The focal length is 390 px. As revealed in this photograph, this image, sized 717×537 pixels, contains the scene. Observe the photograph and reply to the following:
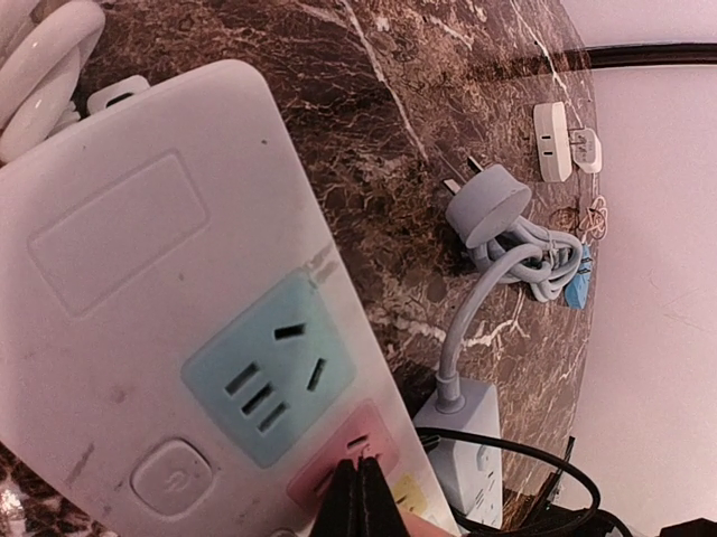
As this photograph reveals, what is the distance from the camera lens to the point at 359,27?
12.4 cm

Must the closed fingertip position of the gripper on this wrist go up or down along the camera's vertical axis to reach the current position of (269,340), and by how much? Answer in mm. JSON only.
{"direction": "up", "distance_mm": 40}

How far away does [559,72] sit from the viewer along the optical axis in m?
0.324

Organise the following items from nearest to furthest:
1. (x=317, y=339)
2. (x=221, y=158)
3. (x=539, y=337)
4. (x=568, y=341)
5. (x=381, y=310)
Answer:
1. (x=221, y=158)
2. (x=317, y=339)
3. (x=381, y=310)
4. (x=539, y=337)
5. (x=568, y=341)

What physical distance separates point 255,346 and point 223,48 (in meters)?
0.079

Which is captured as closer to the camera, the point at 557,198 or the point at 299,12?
the point at 299,12

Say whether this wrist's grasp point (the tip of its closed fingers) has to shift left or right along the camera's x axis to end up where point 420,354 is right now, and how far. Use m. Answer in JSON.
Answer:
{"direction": "right", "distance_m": 0.030}

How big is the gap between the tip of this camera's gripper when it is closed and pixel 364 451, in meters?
0.008

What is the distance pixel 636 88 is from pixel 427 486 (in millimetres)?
736

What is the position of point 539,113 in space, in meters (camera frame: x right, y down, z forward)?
(0.147, -0.121, 0.255)

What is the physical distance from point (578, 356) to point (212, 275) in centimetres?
55.7

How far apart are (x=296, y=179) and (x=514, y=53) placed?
0.809 feet

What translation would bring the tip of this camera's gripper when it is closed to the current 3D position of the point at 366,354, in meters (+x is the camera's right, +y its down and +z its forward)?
(0.002, -0.033, 0.003)

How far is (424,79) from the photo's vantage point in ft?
0.503

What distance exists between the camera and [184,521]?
0.062 m

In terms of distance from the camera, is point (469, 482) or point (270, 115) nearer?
point (270, 115)

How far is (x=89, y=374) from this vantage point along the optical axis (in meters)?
0.049

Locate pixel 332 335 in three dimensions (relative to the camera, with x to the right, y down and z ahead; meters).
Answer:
(-0.004, 0.015, 0.086)

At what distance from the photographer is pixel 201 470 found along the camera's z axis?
0.064 m

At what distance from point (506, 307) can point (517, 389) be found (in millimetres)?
87

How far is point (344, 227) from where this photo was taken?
0.421 feet

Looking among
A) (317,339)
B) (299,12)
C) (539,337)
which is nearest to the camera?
(317,339)

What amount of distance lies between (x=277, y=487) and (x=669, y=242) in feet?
2.313

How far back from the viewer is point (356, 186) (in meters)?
0.130

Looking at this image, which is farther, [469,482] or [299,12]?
[469,482]

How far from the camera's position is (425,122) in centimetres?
15.6

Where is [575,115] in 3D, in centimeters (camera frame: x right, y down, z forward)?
(26.7, -18.2, 37.4)
